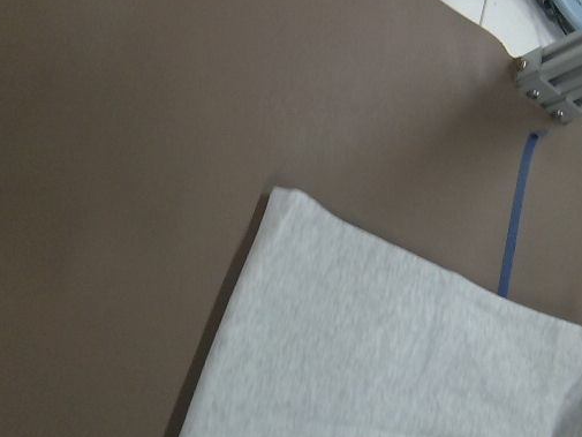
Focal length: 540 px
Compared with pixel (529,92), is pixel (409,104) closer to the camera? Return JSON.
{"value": true}
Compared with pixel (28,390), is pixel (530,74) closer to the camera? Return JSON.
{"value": false}
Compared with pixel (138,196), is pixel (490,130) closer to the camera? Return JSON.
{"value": false}
